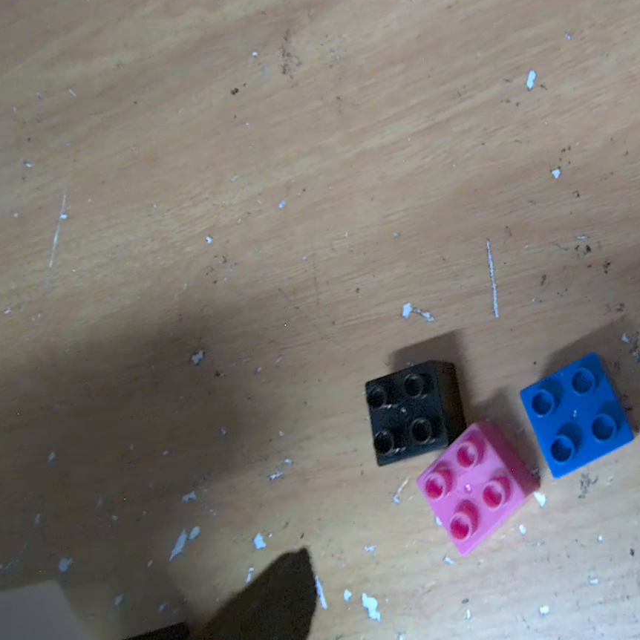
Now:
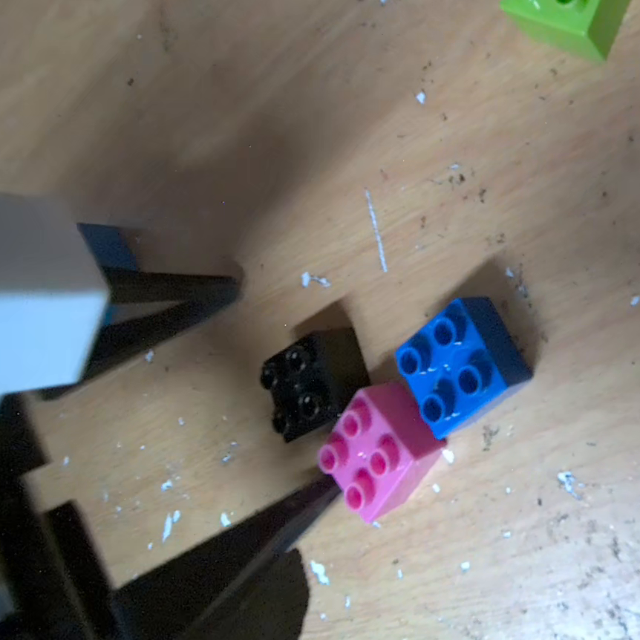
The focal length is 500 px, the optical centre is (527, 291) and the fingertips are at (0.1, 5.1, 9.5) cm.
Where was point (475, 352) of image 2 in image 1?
[606, 403]
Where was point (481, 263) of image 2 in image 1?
[598, 326]
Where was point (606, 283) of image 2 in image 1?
out of view
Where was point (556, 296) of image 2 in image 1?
out of view
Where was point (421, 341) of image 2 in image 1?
[553, 385]
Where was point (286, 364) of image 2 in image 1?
[398, 387]
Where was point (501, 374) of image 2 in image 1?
[627, 427]
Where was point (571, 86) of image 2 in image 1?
out of view
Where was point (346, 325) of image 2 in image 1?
[448, 360]
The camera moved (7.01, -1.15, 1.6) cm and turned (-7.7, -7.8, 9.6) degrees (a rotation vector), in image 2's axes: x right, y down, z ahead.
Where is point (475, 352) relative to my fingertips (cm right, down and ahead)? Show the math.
Same point in image 1: (606, 403)
Lens distortion: small
Corrected for the turn = (606, 403) rotated by (7.7, 7.8, -9.6) degrees = (688, 316)
Shift in x = 688 − 475 = 213 px
Pixels from centre = 688 − 527 = 161 px
Depth = (focal length × move right − pixels from centre × move ahead) / shift = (500 × 7.01 − 161 × 1.6) / 213 = (3505 − 257.6) / 213 = 3247.4 / 213 = 15.2 cm
Right of the camera ≈ -1.6 cm
Down from the camera ≈ 1.7 cm
Offset = (right, down, depth) − fingertips = (-1.6, 1.7, 15.2) − (0.1, 5.1, 9.5) = (-1.7, -3.4, 5.7) cm
Would the fingertips close on that exact spot? no
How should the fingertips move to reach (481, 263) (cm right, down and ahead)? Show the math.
Same point in image 1: (598, 326)
Lens distortion: small
Corrected for the turn = (598, 326) rotated by (7.7, 7.8, -9.6) degrees = (669, 240)
Shift in x = 669 − 481 = 188 px
Pixels from centre = 669 − 527 = 142 px
Depth = (focal length × move right − pixels from centre × move ahead) / shift = (500 × 7.01 − 142 × 1.6) / 188 = (3505 − 227.2) / 188 = 3277.8 / 188 = 17.4 cm
Right of the camera = (x − centre x) × depth / focal length = (481 − 527) × 17.4 / 500 = -1.6 cm
Down from the camera = (y − centre y) × depth / focal length = (263 − 291) × 17.4 / 500 = -1.0 cm
Offset = (right, down, depth) − fingertips = (-1.6, -1.0, 17.4) − (0.1, 5.1, 9.5) = (-1.7, -6.1, 7.9) cm
Would the fingertips close on that exact spot? no
